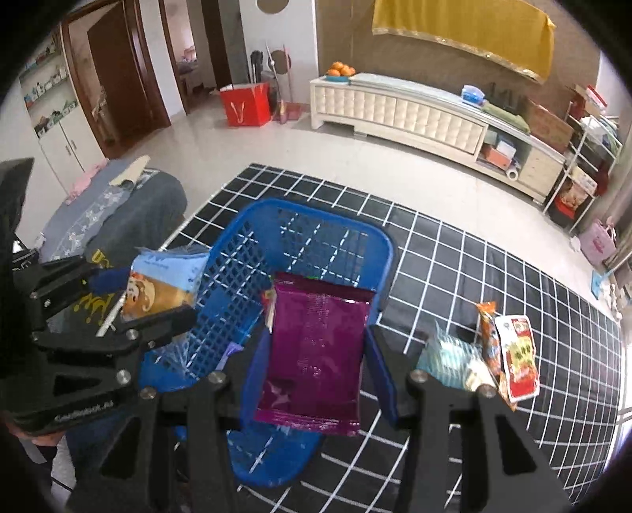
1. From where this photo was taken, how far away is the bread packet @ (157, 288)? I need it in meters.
0.121 m
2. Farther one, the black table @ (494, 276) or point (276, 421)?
the black table @ (494, 276)
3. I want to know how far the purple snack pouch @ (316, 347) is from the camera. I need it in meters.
0.106 m
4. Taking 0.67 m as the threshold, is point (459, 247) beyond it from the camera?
no
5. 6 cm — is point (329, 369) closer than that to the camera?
no
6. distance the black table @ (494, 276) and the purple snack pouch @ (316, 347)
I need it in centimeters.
37.4 cm
